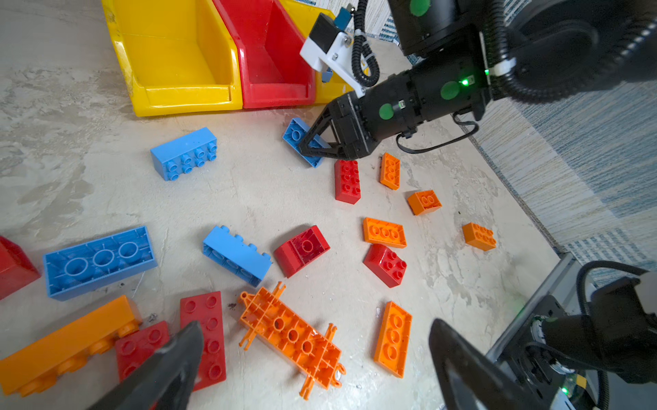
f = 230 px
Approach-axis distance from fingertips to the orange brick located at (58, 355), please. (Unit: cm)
About 2.3 centimeters.
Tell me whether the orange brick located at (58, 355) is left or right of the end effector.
Left.
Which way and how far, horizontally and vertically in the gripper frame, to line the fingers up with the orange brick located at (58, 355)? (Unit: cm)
Left: 16.0 centimeters, down: 5.7 centimeters.
